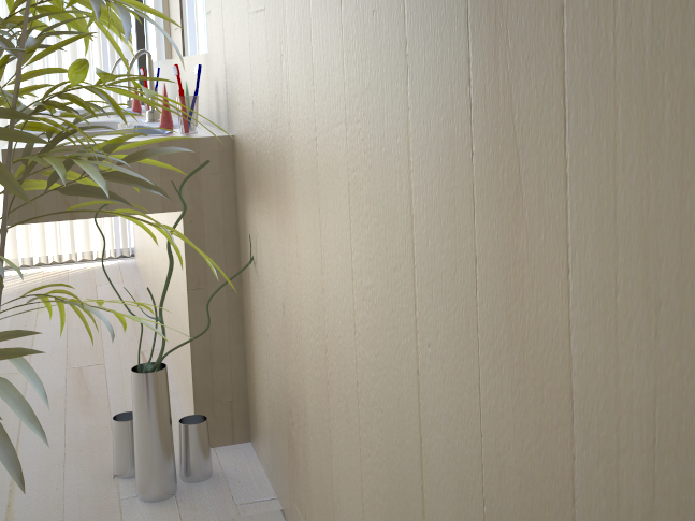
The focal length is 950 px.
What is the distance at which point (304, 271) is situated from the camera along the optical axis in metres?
1.68

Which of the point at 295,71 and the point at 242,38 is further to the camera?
the point at 242,38

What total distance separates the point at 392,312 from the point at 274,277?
30.5 inches

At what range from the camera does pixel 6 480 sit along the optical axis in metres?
2.31

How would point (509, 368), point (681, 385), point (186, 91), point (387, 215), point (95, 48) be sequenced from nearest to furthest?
point (681, 385) < point (509, 368) < point (387, 215) < point (186, 91) < point (95, 48)

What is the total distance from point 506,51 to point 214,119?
1.87 meters

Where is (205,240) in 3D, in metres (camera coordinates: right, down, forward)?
(-0.35, -0.05, 2.34)

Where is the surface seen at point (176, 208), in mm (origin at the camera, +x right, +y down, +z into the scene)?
(-411, -125, 2302)

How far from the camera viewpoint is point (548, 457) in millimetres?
831

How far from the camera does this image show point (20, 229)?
15.2ft

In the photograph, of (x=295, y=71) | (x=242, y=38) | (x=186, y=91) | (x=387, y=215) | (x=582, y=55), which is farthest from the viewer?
(x=186, y=91)

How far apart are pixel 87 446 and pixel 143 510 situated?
0.43 metres

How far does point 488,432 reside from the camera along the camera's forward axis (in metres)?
0.95

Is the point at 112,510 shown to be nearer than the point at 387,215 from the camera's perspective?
No

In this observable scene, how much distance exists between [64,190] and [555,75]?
0.65 meters

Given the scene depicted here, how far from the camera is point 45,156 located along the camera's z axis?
1.06 m

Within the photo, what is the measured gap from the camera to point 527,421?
0.86 m

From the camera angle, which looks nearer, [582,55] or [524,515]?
[582,55]

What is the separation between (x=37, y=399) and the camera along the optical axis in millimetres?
2859

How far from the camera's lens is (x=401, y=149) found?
1116 mm

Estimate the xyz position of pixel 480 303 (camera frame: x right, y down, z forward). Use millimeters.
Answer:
(130, 41, 935)

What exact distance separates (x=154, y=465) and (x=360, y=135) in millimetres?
1152

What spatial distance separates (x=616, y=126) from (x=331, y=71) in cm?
77
